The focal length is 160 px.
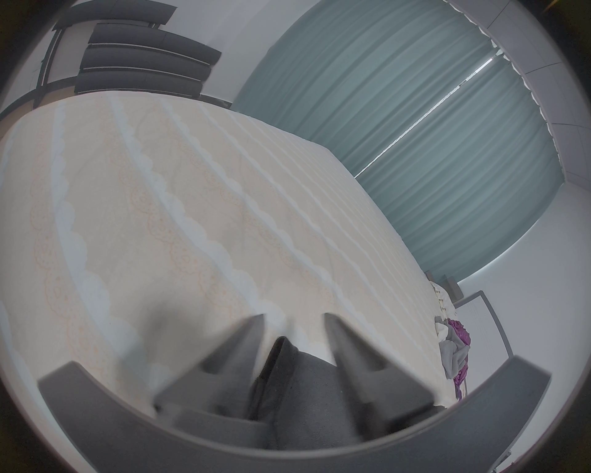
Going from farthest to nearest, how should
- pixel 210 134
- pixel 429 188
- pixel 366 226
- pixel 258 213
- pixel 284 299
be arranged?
pixel 429 188 > pixel 366 226 > pixel 210 134 > pixel 258 213 > pixel 284 299

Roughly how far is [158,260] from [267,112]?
6.276 feet

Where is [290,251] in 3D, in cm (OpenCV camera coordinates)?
(-0.5, 1.4, 16.4)

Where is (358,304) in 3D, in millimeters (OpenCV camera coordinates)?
(83, 89, 194)

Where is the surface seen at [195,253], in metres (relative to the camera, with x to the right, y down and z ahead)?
(-0.067, 0.011, 0.097)

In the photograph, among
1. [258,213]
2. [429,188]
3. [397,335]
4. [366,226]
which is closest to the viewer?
[258,213]

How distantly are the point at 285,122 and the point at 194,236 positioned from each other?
175.1 cm

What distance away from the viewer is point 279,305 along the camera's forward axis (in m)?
0.118

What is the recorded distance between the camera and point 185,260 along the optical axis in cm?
8.9

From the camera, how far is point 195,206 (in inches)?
4.55

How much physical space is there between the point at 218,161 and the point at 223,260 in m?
0.127

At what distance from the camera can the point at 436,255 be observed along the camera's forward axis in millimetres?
1345

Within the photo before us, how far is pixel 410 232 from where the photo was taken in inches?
54.10

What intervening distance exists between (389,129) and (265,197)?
152.3 cm

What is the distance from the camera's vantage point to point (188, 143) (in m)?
0.149

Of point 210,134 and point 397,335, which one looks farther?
point 397,335

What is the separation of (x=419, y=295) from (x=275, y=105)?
6.380ft

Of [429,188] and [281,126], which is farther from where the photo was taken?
[281,126]

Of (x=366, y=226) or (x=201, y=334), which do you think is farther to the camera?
(x=366, y=226)

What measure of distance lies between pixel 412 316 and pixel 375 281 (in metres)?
0.204

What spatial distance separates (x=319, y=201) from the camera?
0.306m

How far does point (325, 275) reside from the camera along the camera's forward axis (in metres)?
0.181

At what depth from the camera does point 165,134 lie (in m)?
0.129
